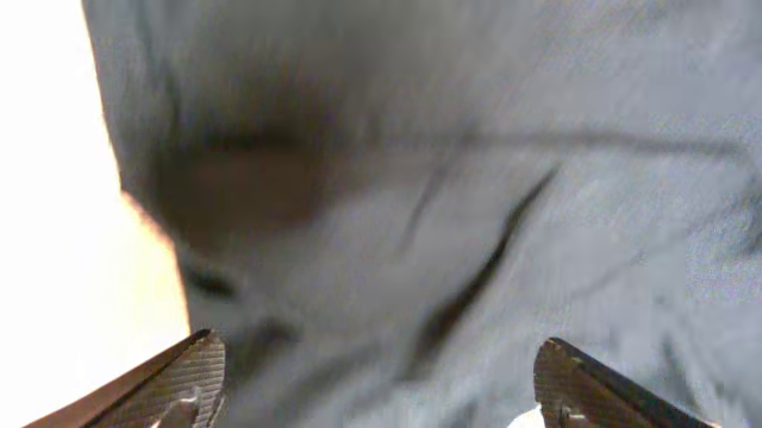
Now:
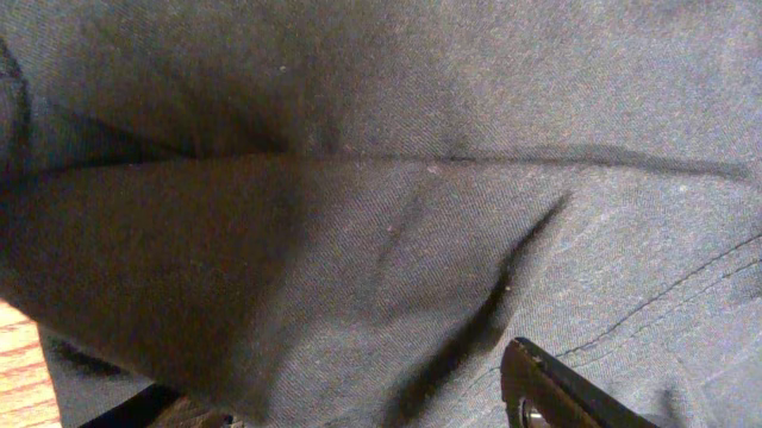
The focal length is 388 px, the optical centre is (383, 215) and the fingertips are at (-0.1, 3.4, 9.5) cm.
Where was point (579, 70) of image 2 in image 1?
[572, 69]
